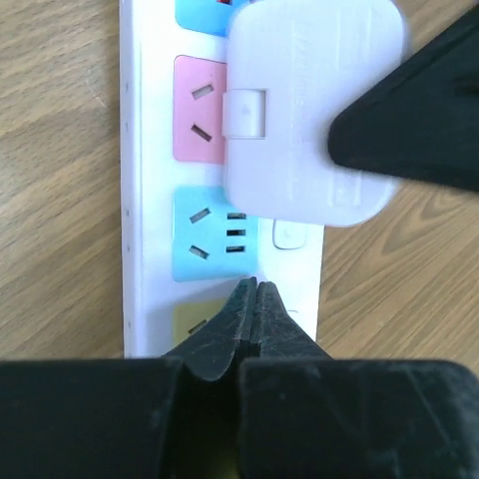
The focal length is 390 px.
Question: which way does the white plug need to move to get to the long white power strip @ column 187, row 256? left or right?
Answer: left

Question: Where the socket @ column 214, row 235 currently is, that's where the white plug @ column 304, row 57 should go; what's the move in the camera's left/right, up/down and forward/back directions? In cm, please. A rough figure will do. Count right and down and forward as positive.
Answer: -3, 5, 3

Question: Direction in the image for moving the white plug to the long white power strip? Answer up or down.
Answer: down

Question: Would you say the socket is wider than 6.8 centimetres?
Answer: no

